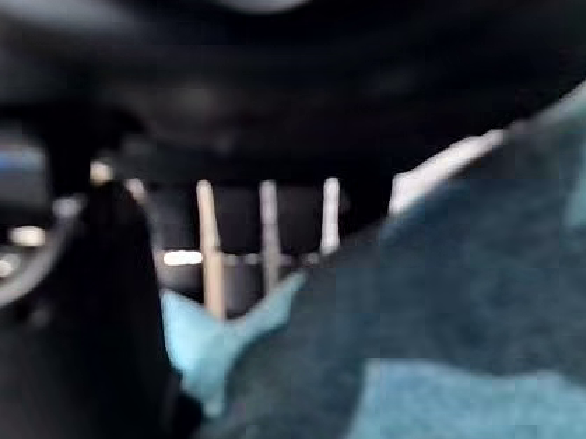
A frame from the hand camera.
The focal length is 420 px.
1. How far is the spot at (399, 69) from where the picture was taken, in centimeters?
approximately 5.5 centimeters
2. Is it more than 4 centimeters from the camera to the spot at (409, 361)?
yes
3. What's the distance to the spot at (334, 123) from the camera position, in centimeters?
approximately 6.3 centimeters
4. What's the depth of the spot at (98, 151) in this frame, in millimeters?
approximately 67 millimeters
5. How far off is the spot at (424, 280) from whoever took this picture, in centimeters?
approximately 10.0 centimeters
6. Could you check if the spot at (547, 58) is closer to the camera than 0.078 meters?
yes
